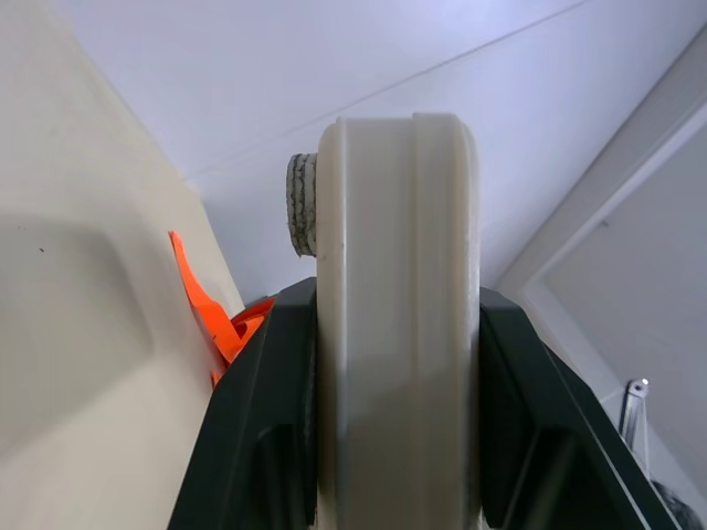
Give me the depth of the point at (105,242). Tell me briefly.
In camera coordinates, the point at (105,242) has a depth of 9.3 in.
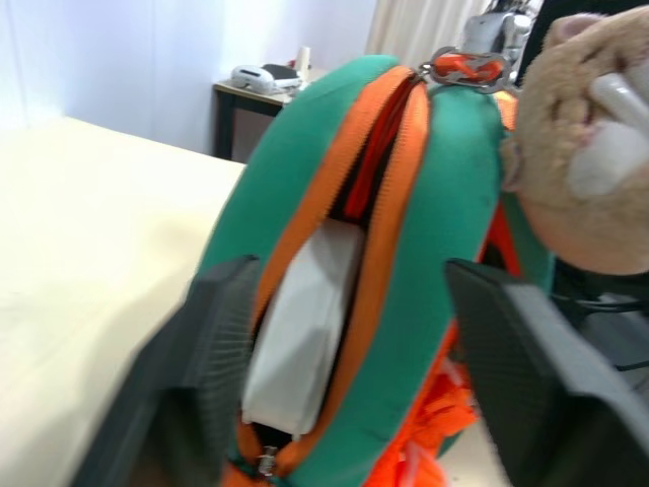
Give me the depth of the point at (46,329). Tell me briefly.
In camera coordinates, the point at (46,329) has a depth of 11.6 in.
